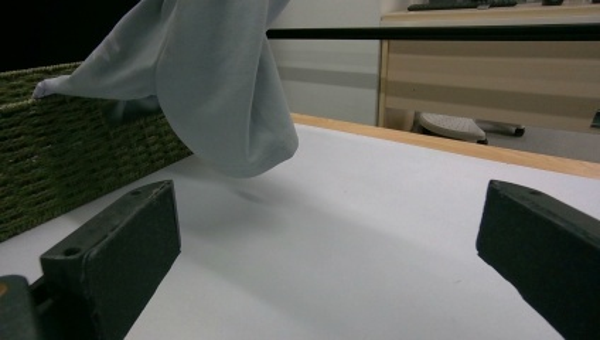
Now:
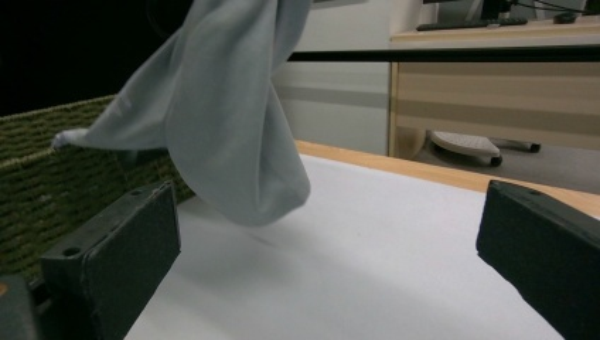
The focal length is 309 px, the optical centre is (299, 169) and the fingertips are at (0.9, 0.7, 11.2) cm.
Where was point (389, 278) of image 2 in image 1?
[376, 227]
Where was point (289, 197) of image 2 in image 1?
[277, 148]
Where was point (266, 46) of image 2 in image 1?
out of view
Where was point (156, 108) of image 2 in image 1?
[146, 52]
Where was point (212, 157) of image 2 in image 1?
[204, 105]
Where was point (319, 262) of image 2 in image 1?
[306, 214]
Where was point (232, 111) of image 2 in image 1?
[226, 56]
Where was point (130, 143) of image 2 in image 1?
[118, 90]
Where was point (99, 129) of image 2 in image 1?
[85, 73]
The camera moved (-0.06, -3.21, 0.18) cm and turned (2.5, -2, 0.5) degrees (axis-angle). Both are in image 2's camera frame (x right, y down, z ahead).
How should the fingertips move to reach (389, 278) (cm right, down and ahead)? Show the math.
Match in image 1: (376, 227)
Lens distortion: small
Without the rotation = (376, 227) rotated by (-2.5, 2, -0.5) degrees = (389, 241)
Shift in y = 241 - 278 = -37 px
Pixels from centre = 241 - 169 = 72 px
Depth = (focal length × move down - pixels from centre × move ahead) / shift = (309 × (-3.21) - 72 × 0.18) / (-37) = (-991.89 - 12.96) / (-37) = -1004.85 / (-37) = 27.2 cm
Right of the camera ≈ 8.1 cm
Down from the camera ≈ 9.7 cm
Offset = (right, down, depth) - fingertips = (8.1, 9.7, 27.2) - (0.9, 0.7, 11.2) = (7.2, 9.0, 16.0) cm
Would the fingertips close on that exact spot? no
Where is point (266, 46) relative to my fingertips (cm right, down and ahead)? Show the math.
Match in image 1: out of view, so can't triangulate
Depth by eye ≈ 21.4 cm
Right of the camera = (x - centre x) × depth / focal length = (266 - 299) × 21.4 / 309 = -2.3 cm
Down from the camera = (y - centre y) × depth / focal length = (46 - 169) × 21.4 / 309 = -8.5 cm
Offset = (right, down, depth) - fingertips = (-2.3, -8.5, 21.4) - (0.9, 0.7, 11.2) = (-3.2, -9.2, 10.2) cm
Would the fingertips close on that exact spot? no
